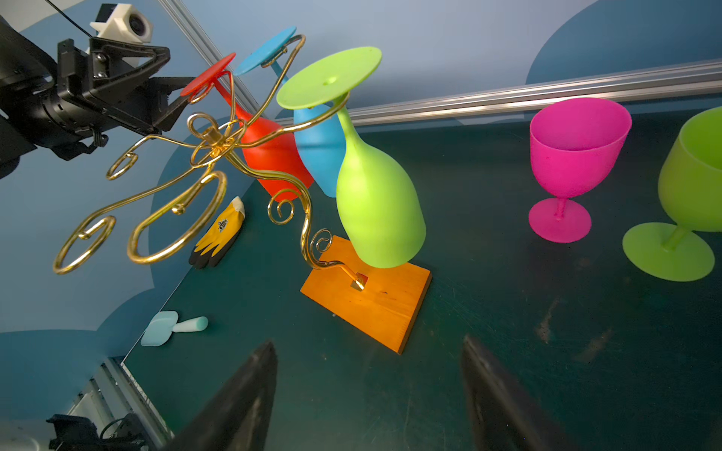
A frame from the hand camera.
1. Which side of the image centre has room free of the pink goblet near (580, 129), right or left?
Left
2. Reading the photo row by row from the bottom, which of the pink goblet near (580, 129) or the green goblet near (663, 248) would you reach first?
The green goblet
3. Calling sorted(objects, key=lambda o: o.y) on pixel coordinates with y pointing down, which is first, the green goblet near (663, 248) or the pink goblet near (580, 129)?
The pink goblet
